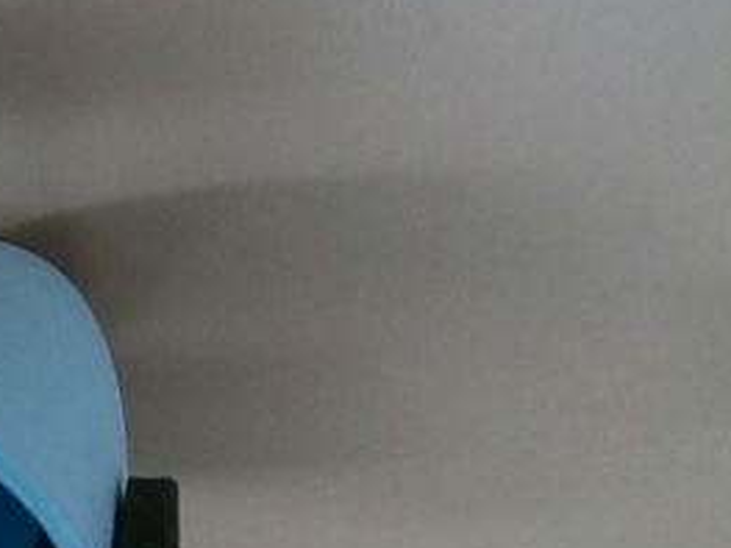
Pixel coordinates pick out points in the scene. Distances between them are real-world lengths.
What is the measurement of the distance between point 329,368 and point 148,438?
43 mm

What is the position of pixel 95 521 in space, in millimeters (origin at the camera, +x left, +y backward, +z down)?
(35, -141, 32)

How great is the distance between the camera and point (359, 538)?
253mm

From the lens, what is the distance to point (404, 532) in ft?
0.833

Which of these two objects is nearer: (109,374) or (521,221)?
(109,374)

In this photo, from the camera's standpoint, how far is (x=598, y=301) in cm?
24.2

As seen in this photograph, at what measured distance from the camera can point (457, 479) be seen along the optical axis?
25.1 centimetres

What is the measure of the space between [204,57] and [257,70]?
0.011 metres

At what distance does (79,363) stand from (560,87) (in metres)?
0.112

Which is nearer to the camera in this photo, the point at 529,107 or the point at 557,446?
the point at 529,107

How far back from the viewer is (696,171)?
23.5 centimetres

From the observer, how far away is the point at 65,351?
180 mm

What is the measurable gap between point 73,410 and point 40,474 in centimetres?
2.9

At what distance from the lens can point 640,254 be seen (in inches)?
9.42

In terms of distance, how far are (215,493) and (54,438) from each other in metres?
0.106

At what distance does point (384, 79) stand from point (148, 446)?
96 millimetres

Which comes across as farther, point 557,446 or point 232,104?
point 557,446

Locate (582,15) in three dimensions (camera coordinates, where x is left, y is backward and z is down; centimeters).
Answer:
(-4.3, -22.2, -5.3)

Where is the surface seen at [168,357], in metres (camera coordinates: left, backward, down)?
(0.044, -0.236, 0.018)

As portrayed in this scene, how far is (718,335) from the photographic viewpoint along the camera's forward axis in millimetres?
246

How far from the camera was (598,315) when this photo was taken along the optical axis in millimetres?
243
